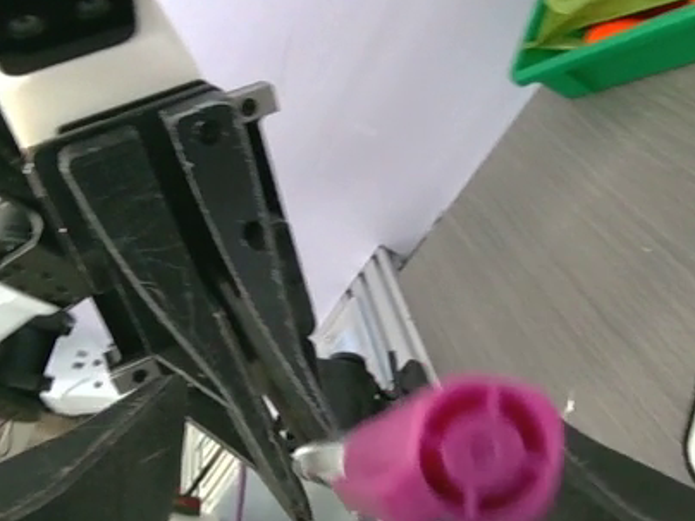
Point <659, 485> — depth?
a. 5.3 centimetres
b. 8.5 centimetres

b

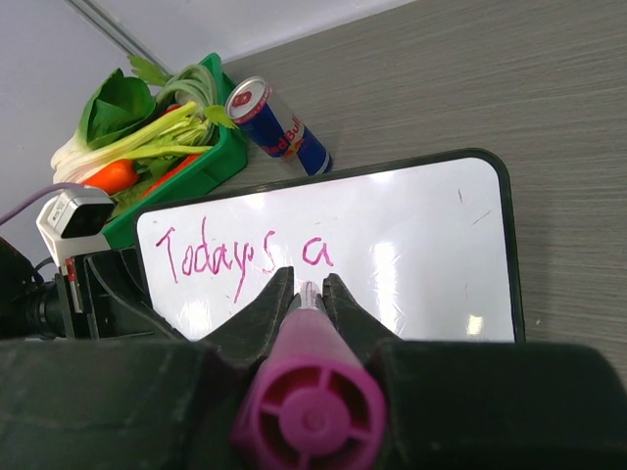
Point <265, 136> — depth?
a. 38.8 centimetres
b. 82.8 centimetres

a

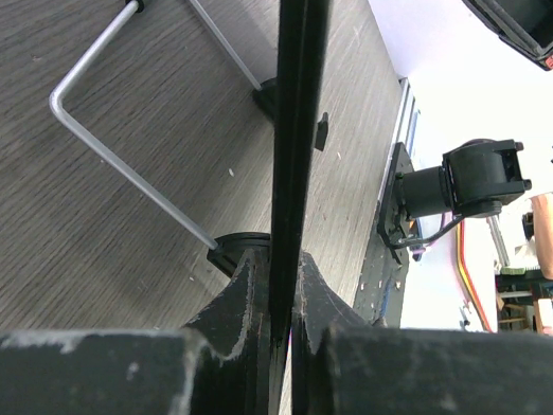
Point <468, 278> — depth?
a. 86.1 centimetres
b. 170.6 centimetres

a

